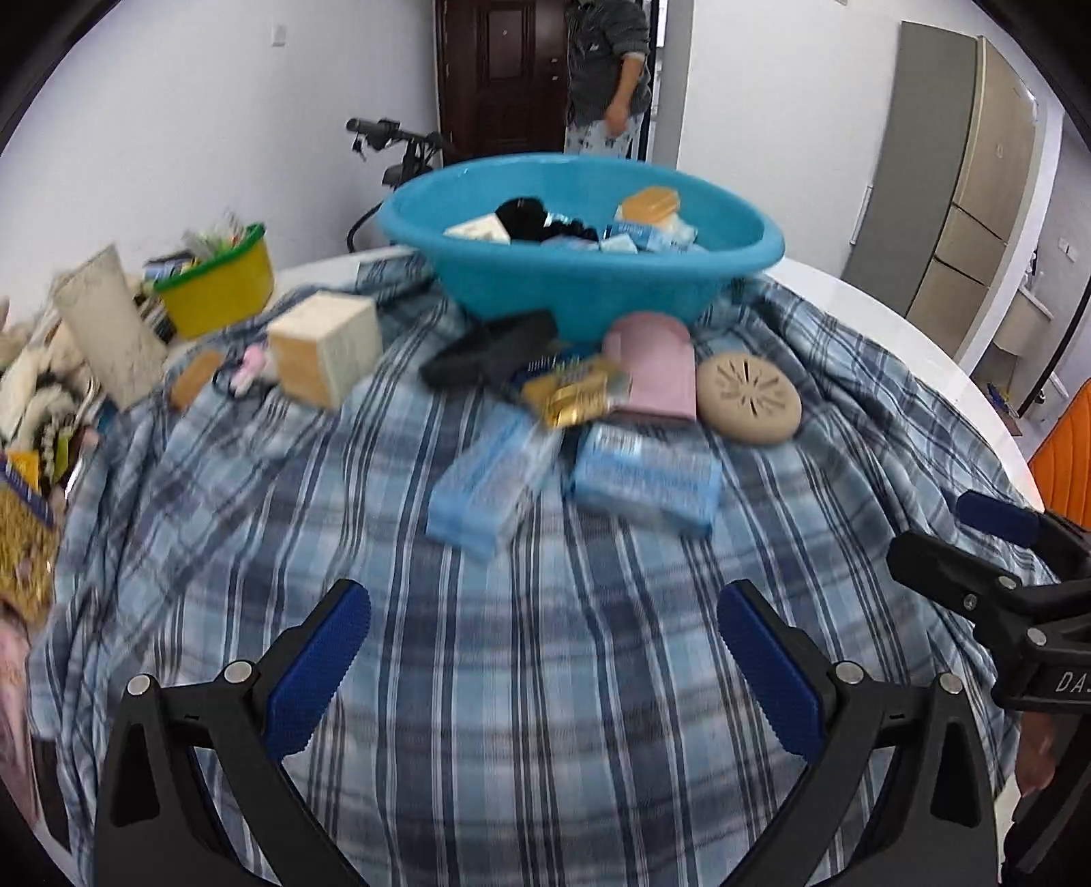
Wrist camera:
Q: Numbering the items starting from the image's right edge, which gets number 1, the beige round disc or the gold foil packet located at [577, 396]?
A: The beige round disc.
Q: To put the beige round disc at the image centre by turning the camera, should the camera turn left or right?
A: Right.
